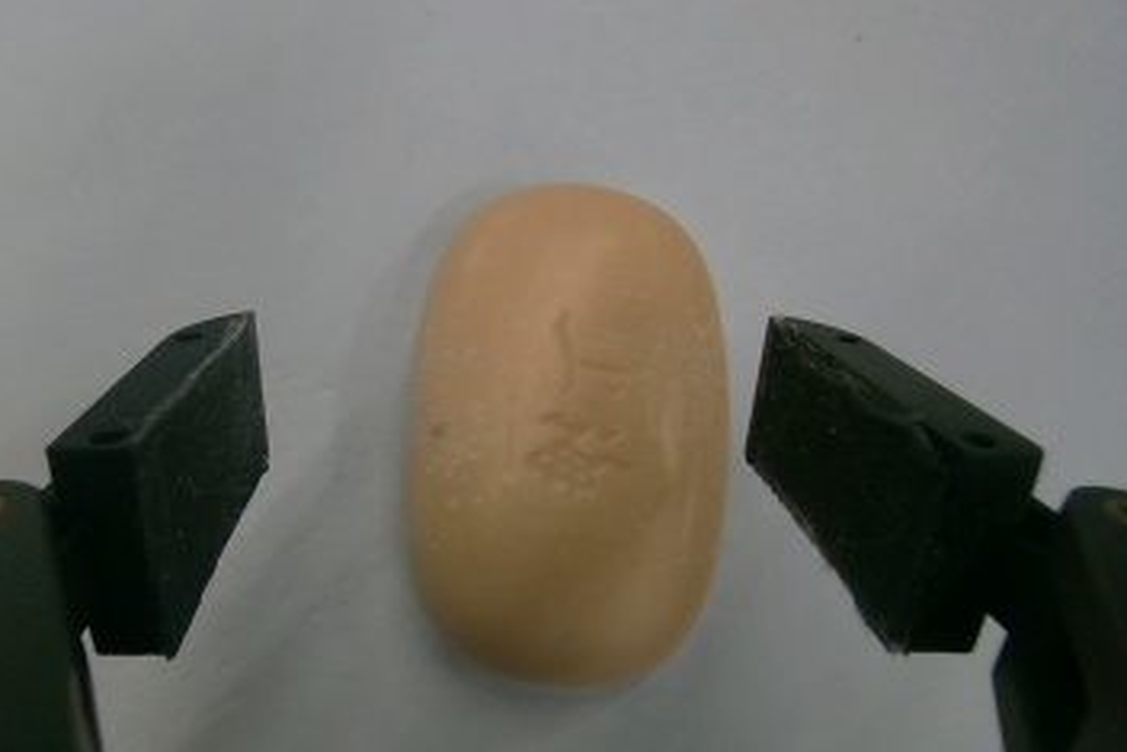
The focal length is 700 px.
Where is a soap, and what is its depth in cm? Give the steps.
Location: (571, 369)
Opposite edges: (566, 187), (566, 683)
Span in the image = 683 - 187 = 496 px
Actual span ≈ 9.1 cm
Distance from the camera = focal length · actual span / span in the image = 700 · 9.1 / 496 = 12.8 cm
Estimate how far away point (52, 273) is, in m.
0.145
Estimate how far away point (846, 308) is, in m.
0.154
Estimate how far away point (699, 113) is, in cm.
16.3
